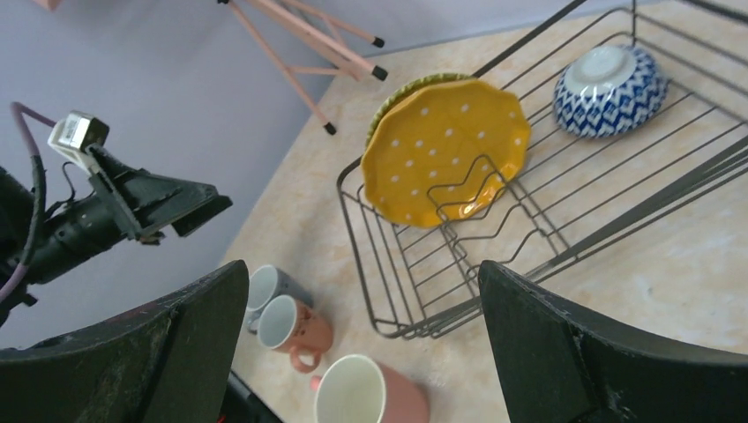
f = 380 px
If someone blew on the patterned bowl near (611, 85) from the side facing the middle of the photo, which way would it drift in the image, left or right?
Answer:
Right
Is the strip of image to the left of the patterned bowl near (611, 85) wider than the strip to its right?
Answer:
Yes
